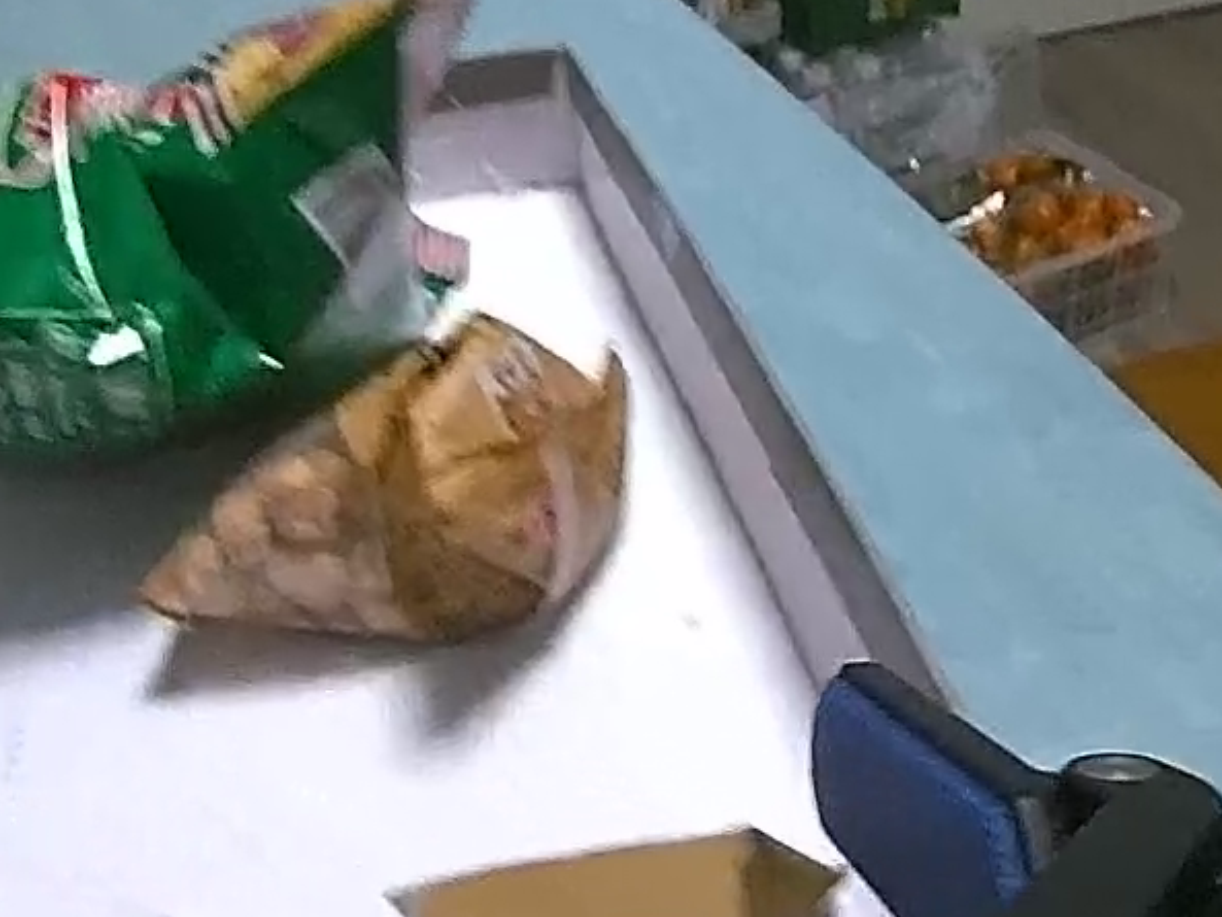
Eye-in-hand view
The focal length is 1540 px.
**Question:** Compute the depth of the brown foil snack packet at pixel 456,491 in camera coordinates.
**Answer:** Approximately 0.227 m.

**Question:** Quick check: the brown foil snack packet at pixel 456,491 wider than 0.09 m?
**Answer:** No.

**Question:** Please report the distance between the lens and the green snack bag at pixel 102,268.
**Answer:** Approximately 0.258 m.

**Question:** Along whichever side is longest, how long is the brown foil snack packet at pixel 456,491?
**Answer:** Approximately 0.071 m.

